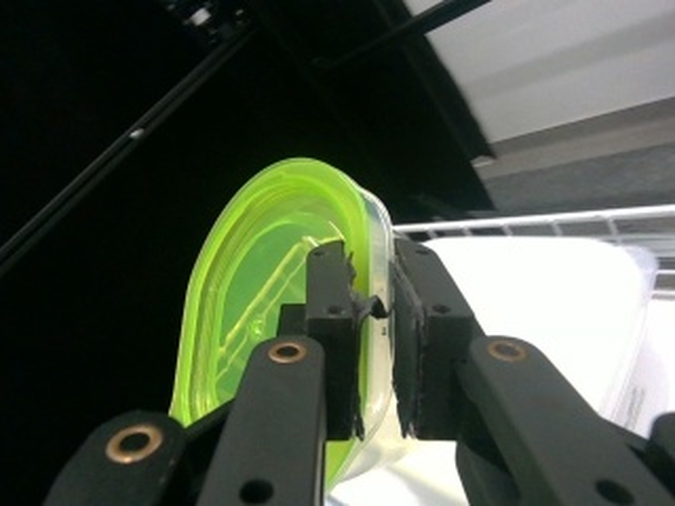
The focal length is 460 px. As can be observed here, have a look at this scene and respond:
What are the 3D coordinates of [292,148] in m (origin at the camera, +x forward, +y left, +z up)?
(1.258, 0.124, 0.287)

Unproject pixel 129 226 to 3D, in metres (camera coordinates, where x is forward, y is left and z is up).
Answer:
(1.033, 0.473, 0.060)

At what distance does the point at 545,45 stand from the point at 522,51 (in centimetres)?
8.0

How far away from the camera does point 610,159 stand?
4.942ft

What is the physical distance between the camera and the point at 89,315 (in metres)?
0.993

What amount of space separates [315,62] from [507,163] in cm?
95.5

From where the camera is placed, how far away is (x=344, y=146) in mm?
1353

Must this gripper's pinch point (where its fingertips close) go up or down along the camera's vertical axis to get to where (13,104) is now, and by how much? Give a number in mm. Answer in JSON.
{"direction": "up", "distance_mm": 309}

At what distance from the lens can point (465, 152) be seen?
1.320 m

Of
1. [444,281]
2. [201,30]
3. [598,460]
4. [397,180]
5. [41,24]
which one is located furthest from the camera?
[397,180]

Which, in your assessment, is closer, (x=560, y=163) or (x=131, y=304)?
(x=131, y=304)

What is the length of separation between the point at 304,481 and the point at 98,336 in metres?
1.105

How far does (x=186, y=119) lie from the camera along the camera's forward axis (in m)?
1.089

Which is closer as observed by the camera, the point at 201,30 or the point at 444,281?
the point at 444,281

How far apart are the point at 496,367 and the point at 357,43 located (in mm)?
1229

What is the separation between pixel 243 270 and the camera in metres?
0.201

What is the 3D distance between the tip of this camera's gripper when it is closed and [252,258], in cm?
9.7

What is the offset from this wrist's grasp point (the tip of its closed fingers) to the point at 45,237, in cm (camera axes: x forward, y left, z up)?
(81.7, 60.9, 3.9)

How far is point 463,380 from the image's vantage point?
73mm

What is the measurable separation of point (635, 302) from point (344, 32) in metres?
1.154

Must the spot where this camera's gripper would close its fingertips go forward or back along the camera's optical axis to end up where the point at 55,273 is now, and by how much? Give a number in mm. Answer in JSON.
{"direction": "forward", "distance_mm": 836}

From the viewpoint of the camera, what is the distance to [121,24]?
3.320 ft

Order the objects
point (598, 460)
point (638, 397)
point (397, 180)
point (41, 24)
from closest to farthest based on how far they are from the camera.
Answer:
point (598, 460) → point (638, 397) → point (41, 24) → point (397, 180)

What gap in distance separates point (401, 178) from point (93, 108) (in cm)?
89.3

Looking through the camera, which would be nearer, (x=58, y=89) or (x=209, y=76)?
(x=58, y=89)

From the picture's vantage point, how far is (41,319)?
0.939 meters

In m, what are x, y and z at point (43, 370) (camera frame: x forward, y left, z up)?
(0.946, 0.619, -0.246)
